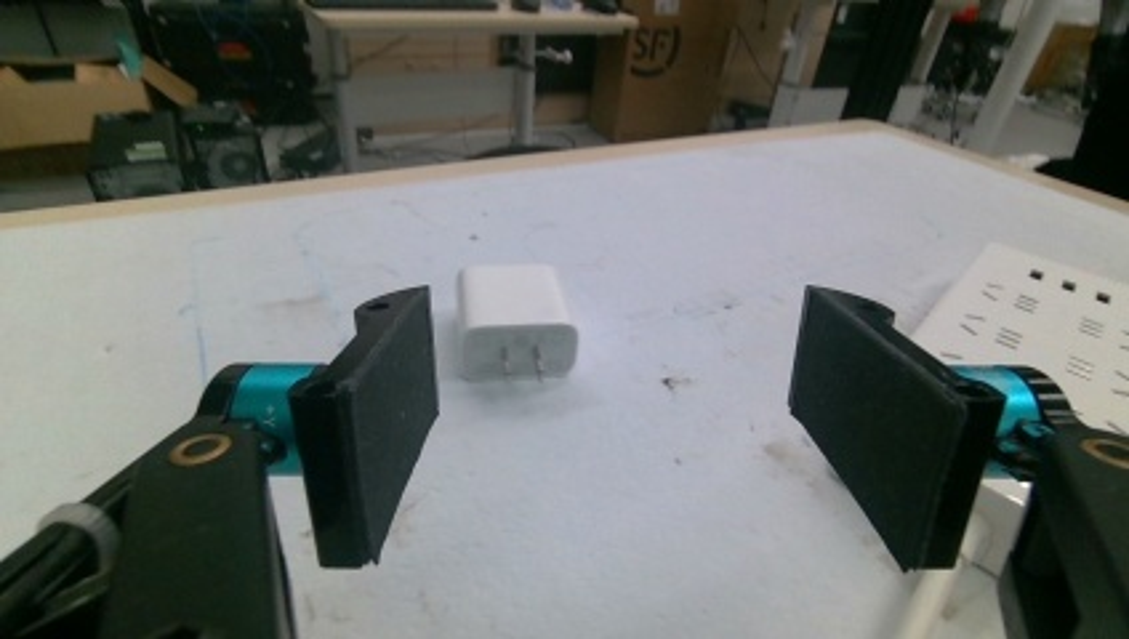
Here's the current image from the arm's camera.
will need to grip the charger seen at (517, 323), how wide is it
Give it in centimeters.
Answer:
Roughly 4.4 centimeters.
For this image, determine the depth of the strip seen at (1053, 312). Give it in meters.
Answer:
Roughly 0.267 meters.
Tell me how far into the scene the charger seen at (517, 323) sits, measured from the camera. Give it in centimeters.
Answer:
Roughly 22.8 centimeters.
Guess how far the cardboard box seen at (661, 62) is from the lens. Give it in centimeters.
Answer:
Roughly 256.3 centimeters.
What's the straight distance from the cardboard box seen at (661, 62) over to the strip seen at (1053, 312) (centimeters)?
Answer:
Roughly 257.2 centimeters.
